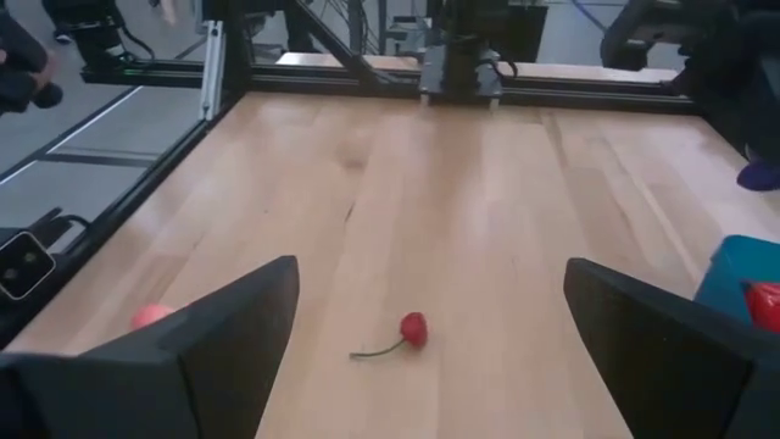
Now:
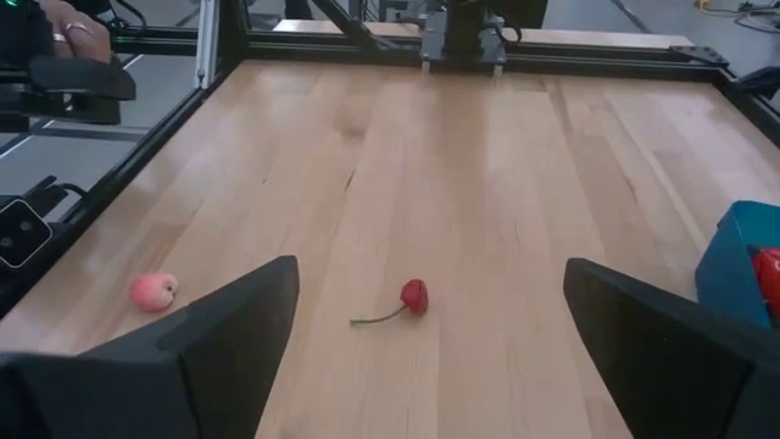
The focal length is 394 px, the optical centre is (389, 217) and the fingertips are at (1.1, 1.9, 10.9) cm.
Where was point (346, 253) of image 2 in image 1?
[347, 282]
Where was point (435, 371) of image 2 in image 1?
[435, 406]
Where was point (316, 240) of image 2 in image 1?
[317, 271]
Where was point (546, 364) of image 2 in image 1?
[546, 396]
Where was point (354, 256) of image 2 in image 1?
[353, 288]
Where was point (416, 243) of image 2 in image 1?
[415, 275]
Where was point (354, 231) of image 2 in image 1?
[354, 262]
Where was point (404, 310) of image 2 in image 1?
[404, 343]
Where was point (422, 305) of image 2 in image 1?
[421, 338]
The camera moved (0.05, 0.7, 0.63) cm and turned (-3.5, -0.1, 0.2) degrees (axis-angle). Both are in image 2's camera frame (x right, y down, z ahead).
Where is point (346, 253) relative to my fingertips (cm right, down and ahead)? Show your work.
In image 1: (347, 282)
Lens distortion: small
With the camera's turn undone = (347, 282) rotated by (3.5, 0.1, -0.2) degrees = (348, 258)
Disparity in y = 258 - 253 = 5 px, too small to triangulate
Depth by eye: about 34.1 cm
Right of the camera = (x - centre x) * depth / focal length = (346 - 389) * 34.1 / 394 = -3.7 cm
Down from the camera = (y - centre y) * depth / focal length = (253 - 217) * 34.1 / 394 = 3.1 cm
Offset = (right, down, depth) - fingertips = (-3.7, 3.1, 34.1) - (1.1, 1.9, 10.9) = (-4.8, 1.2, 23.2) cm
Between the fingers? no
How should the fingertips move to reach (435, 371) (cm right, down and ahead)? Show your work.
In image 1: (435, 406)
Lens distortion: small
With the camera's turn undone = (435, 406) rotated by (3.5, 0.1, -0.2) degrees = (435, 377)
Disparity in y = 377 - 371 = 6 px, too small to triangulate
Depth by eye: about 26.6 cm
Right of the camera = (x - centre x) * depth / focal length = (435 - 389) * 26.6 / 394 = 3.1 cm
Down from the camera = (y - centre y) * depth / focal length = (371 - 217) * 26.6 / 394 = 10.4 cm
Offset = (right, down, depth) - fingertips = (3.1, 10.4, 26.6) - (1.1, 1.9, 10.9) = (2.0, 8.5, 15.7) cm
Between the fingers? no
